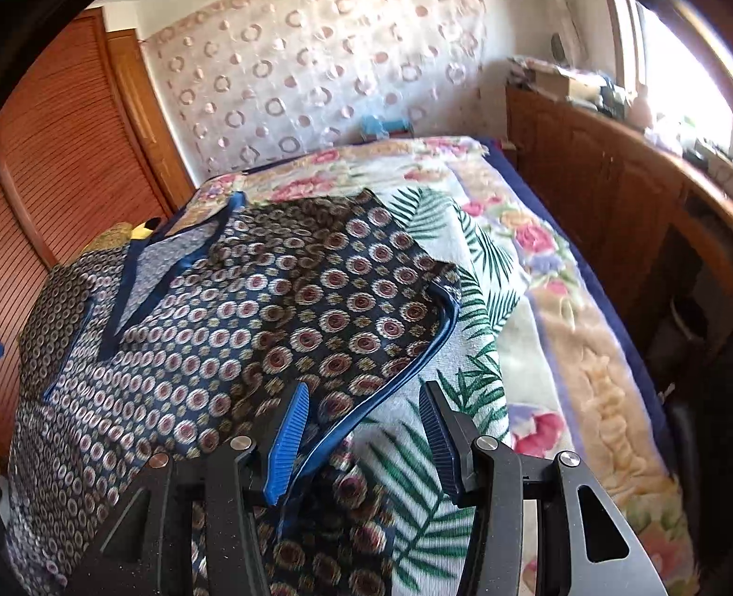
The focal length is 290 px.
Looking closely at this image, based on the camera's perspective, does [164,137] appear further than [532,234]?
Yes

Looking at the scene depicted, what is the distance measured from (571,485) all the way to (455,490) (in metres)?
0.033

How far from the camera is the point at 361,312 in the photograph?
0.598ft

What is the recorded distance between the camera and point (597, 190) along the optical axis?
0.885 m

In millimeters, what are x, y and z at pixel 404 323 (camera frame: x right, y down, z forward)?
(23, 15, 175)

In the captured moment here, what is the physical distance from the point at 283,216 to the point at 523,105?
177.2 cm

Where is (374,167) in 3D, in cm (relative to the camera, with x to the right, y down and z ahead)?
(3.1, -49.9, 104.8)

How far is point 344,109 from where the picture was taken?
5.369ft

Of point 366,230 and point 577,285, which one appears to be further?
point 577,285

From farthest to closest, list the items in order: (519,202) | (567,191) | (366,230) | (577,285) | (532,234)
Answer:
1. (567,191)
2. (519,202)
3. (532,234)
4. (577,285)
5. (366,230)

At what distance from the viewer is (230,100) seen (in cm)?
152.7

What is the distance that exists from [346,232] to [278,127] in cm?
194.0

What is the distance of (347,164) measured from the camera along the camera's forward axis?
1.118 meters

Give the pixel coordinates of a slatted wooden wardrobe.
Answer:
[60, 159]

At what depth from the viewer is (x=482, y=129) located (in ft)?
5.362

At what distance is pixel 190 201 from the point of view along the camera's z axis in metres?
1.170

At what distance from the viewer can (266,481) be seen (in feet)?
0.206

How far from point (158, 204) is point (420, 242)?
1396 mm
